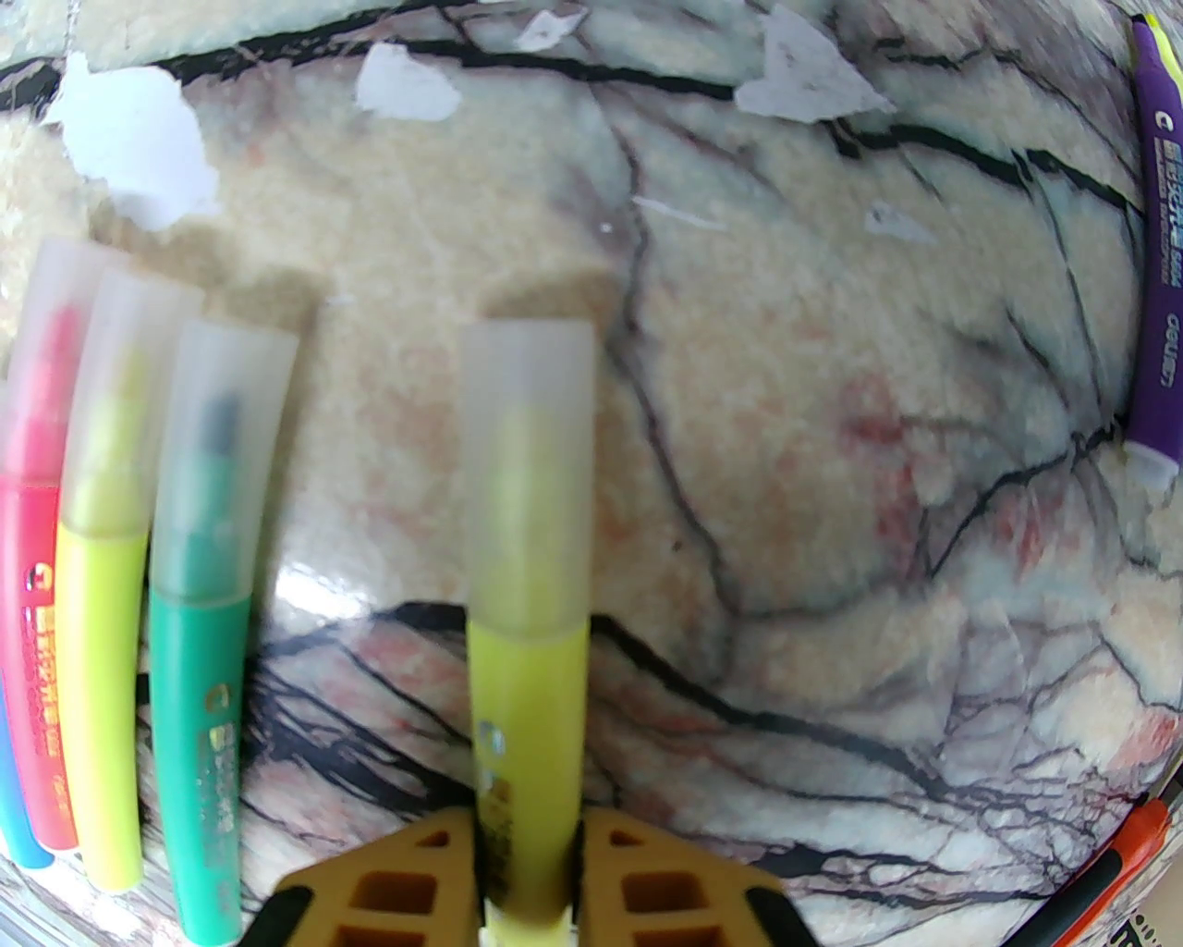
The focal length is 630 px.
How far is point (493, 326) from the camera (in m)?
0.066
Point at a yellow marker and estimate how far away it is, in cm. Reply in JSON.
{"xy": [528, 373], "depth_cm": 6.6}
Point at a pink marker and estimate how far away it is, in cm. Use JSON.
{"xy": [47, 350], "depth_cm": 6.6}
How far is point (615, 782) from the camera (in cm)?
9.0
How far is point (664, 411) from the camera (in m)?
0.077
